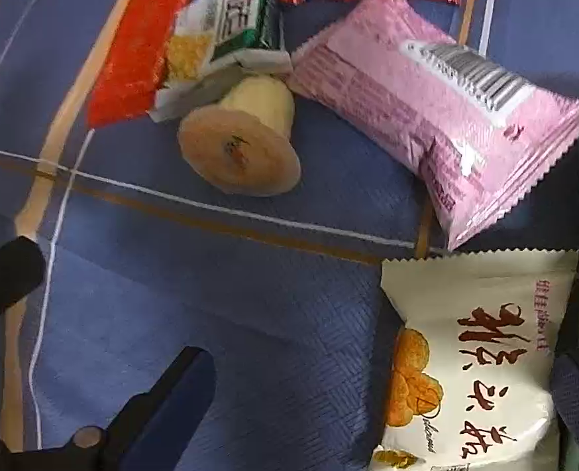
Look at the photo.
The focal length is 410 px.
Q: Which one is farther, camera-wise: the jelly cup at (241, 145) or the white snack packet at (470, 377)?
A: Looks like the jelly cup.
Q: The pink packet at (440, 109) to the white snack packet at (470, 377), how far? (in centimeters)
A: That's roughly 7.9 centimeters.
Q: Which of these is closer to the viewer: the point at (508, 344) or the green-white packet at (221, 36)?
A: The point at (508, 344) is closest.
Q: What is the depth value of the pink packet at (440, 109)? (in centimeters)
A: 10.6 centimeters, roughly.
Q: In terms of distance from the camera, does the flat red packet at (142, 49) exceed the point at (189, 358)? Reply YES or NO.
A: YES
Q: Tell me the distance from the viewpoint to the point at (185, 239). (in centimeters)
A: Around 17.1 centimeters.
